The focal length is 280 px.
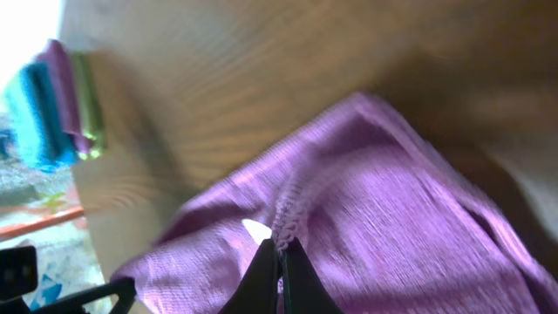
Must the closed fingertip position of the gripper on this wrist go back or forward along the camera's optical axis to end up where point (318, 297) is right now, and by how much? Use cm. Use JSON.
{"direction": "back", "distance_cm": 3.7}

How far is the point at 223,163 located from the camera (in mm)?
216

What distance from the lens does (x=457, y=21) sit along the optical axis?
9.4 centimetres

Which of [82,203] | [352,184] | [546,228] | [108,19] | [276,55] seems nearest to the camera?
[546,228]

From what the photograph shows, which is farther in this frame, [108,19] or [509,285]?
[108,19]

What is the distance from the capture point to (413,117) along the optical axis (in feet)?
0.363

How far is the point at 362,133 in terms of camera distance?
126 mm

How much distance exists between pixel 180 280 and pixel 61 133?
32.1cm

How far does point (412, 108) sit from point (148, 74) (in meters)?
0.249

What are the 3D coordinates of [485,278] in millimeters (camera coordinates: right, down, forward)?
(75, 44, 101)

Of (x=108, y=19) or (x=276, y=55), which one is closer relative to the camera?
(x=276, y=55)

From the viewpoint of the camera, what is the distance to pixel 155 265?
0.785ft

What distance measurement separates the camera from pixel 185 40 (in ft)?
0.703

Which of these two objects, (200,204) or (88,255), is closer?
(200,204)

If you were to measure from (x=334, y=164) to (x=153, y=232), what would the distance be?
32.4cm

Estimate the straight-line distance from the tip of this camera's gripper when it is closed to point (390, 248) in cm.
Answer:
5.7

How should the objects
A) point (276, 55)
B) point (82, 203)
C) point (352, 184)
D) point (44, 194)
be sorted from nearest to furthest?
point (352, 184)
point (276, 55)
point (82, 203)
point (44, 194)

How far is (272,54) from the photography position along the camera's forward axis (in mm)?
155

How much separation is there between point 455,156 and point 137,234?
0.452 m

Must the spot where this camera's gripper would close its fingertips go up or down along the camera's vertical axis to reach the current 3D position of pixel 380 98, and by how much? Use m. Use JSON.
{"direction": "up", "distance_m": 0.059}

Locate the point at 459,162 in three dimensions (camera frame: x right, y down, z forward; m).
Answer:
(0.067, 0.003, 0.103)

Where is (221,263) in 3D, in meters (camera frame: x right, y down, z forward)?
(-0.041, 0.079, 0.206)

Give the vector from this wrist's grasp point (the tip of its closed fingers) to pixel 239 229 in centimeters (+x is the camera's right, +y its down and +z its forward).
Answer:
(-2.6, 1.8, 10.8)

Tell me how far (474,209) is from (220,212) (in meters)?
0.175

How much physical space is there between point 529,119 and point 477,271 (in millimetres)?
56

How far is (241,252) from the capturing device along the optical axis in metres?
0.199

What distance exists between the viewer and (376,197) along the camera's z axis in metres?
0.123
